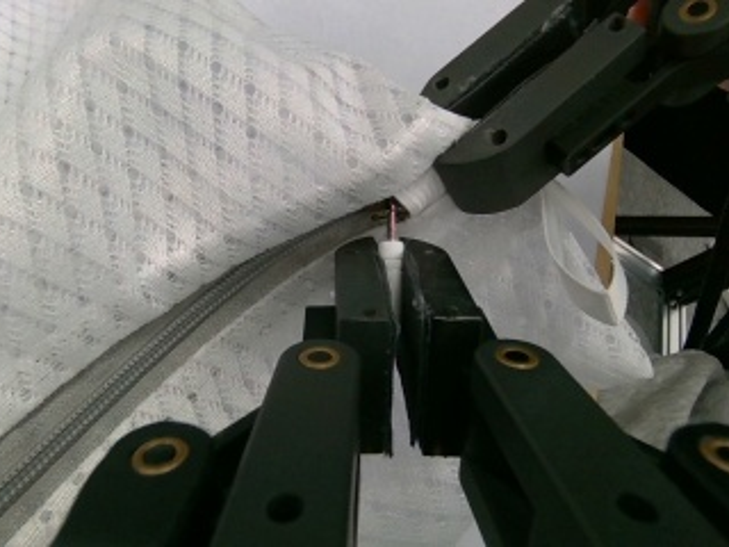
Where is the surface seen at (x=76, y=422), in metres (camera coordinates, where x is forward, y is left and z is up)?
(0.101, 0.061, -0.032)

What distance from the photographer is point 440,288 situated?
88 mm

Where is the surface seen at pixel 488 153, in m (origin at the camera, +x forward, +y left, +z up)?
(0.097, -0.024, 0.023)

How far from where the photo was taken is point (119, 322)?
0.104 m

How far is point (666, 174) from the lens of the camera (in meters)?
1.360

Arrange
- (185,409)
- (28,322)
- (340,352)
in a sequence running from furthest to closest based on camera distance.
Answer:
(185,409), (28,322), (340,352)

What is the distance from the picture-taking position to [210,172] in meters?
0.120

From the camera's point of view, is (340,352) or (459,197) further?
(459,197)

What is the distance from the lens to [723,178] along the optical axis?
1300mm

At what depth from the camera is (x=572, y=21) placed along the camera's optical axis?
0.365 ft

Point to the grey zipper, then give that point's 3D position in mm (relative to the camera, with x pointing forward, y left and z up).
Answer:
[137, 352], at (111, 52, -18)

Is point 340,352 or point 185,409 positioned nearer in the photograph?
point 340,352

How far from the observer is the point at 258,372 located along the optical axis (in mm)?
141

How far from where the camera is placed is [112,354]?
0.109m

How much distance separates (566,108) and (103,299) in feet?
0.334

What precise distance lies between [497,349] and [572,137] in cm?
4.7

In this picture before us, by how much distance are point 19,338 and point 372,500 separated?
4.19 inches

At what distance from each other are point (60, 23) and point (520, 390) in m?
0.200
